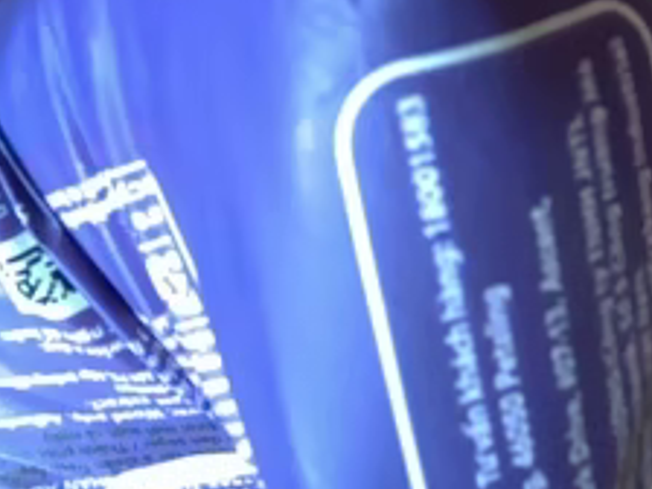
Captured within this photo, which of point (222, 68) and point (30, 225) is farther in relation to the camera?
point (30, 225)

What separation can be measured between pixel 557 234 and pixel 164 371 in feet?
0.162

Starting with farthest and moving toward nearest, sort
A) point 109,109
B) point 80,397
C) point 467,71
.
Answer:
point 80,397 > point 109,109 > point 467,71

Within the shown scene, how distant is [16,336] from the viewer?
99mm

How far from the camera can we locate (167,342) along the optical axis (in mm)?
91

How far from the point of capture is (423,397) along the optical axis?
62 mm

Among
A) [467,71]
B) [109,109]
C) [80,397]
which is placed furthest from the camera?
[80,397]

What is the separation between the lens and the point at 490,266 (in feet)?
0.198

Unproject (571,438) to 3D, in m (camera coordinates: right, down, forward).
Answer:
(0.017, 0.013, 0.064)

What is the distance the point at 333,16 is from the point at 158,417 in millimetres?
58

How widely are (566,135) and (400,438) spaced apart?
2.2 centimetres

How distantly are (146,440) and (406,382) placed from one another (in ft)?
0.167

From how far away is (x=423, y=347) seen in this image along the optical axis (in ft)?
0.201

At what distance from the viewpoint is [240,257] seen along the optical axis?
6.8 centimetres

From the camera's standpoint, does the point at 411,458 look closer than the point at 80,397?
Yes

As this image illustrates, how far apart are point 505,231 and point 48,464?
0.072m

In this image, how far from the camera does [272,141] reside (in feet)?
0.206

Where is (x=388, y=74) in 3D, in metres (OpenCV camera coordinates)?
(0.004, -0.010, 0.057)

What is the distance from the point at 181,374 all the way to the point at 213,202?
0.031 m

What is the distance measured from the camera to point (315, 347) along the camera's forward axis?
6.4cm

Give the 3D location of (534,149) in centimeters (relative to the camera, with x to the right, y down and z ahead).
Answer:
(1.3, -0.6, 5.9)

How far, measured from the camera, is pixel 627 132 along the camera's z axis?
62 millimetres
